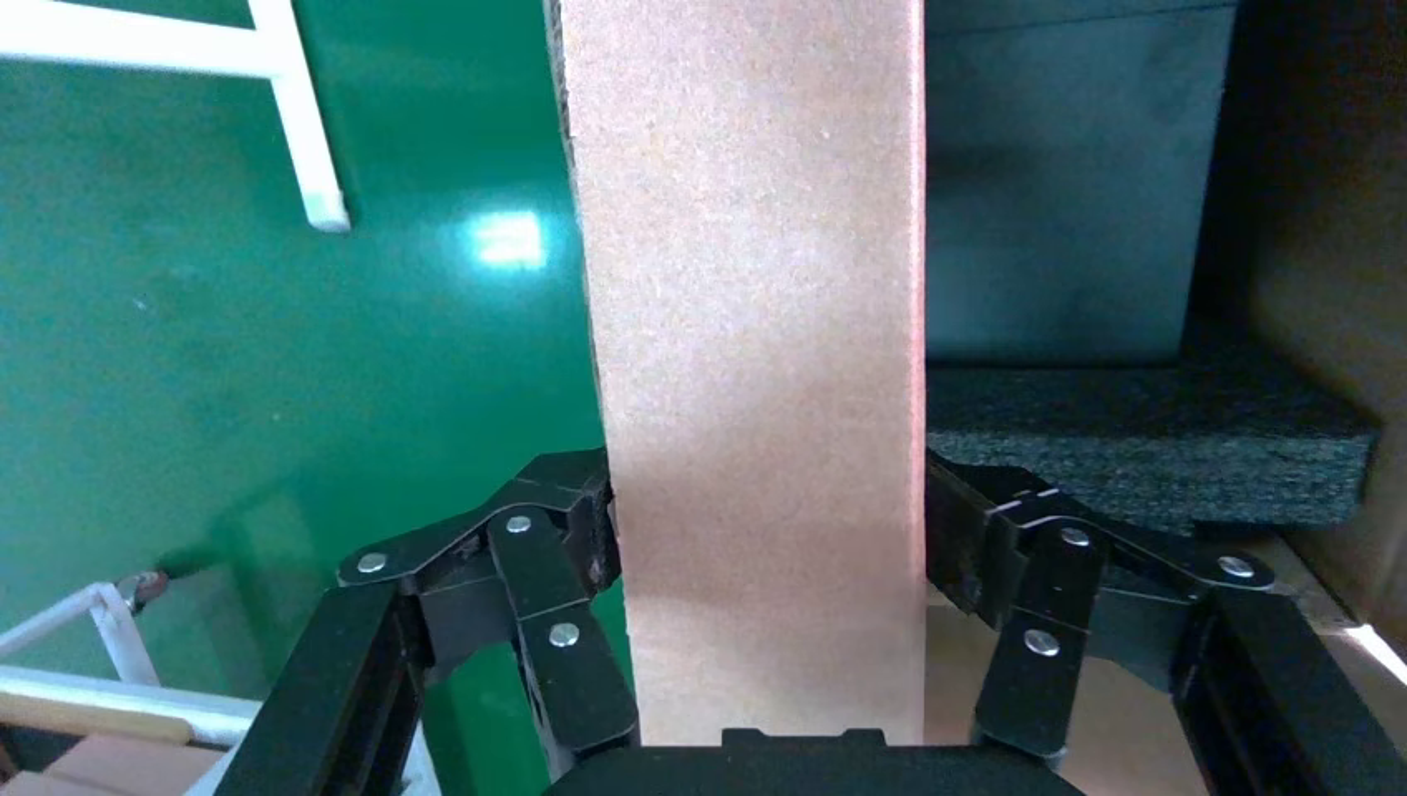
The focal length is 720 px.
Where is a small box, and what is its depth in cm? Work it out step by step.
Location: (755, 299)
Endpoints: (598, 373), (923, 371)
Size in pixels = √((923 − 598)² + (373 − 371)²) = 325 px
Actual size ≈ 5.7 cm
Distance from the camera = focal length × actual size ÷ size in pixels = 720 × 5.7 ÷ 325 = 12.6 cm
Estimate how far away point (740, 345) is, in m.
0.13
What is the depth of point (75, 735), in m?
1.10
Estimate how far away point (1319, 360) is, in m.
0.36
